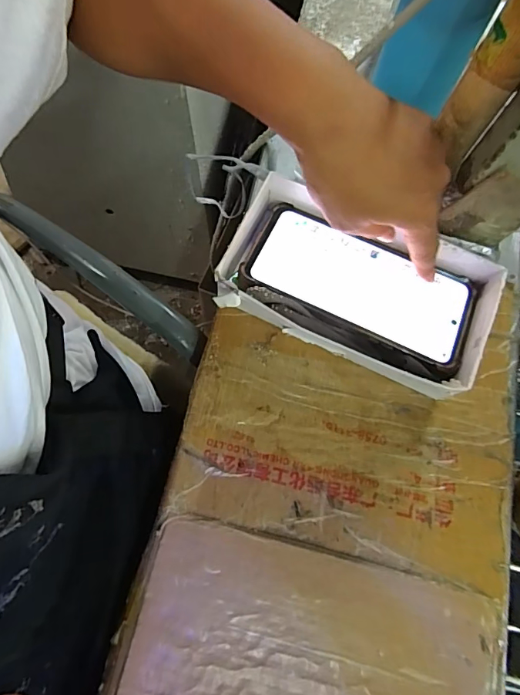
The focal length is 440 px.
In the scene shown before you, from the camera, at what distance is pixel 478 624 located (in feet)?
0.995

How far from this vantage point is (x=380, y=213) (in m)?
0.260

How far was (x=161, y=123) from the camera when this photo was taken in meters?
0.626

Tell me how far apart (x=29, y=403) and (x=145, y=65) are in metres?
0.218

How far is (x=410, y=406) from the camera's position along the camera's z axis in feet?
1.126

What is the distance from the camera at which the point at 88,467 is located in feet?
1.073

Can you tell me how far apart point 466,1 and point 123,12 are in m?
0.205

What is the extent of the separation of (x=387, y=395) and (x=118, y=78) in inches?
21.14

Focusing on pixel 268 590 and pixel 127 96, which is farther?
pixel 127 96

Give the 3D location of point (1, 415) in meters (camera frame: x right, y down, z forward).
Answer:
(-0.124, 0.032, 0.210)

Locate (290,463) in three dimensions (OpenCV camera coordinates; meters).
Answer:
(0.021, 0.081, 0.326)

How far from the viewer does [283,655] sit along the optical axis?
0.961ft

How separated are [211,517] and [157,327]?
0.160 m

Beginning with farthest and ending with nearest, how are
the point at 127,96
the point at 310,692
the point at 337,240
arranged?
1. the point at 127,96
2. the point at 337,240
3. the point at 310,692

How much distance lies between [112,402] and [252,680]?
202mm

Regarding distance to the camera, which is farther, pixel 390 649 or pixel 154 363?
pixel 154 363

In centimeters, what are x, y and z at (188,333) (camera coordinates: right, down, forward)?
(-6.3, -1.4, 38.7)

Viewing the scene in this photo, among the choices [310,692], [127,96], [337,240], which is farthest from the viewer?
[127,96]

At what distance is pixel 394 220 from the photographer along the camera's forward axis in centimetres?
26.3

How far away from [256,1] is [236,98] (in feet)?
0.170

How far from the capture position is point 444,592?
309mm

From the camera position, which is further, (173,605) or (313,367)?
(313,367)

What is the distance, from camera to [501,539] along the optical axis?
32.3 centimetres
